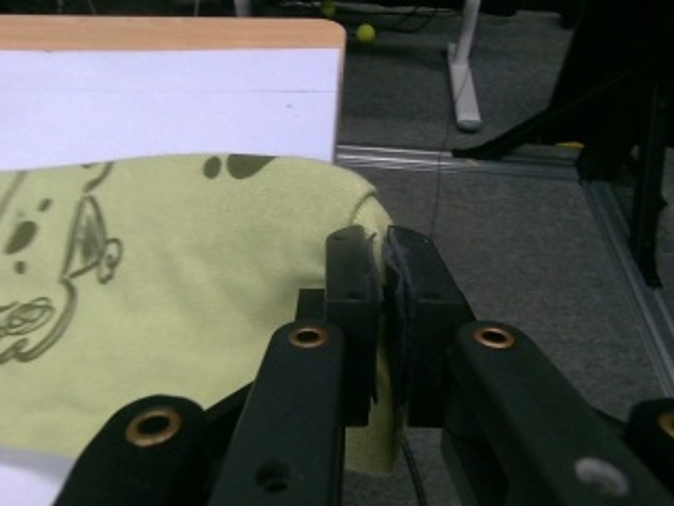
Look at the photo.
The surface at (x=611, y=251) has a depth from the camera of 1064 mm.
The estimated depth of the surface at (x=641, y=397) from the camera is 851 mm.
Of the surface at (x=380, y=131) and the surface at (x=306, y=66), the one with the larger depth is the surface at (x=380, y=131).
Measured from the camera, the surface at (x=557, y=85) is 1105 mm away.
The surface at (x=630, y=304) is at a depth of 975 mm.
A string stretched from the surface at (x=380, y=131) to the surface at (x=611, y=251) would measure 687 mm.
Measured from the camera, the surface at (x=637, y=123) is 1067 mm away.
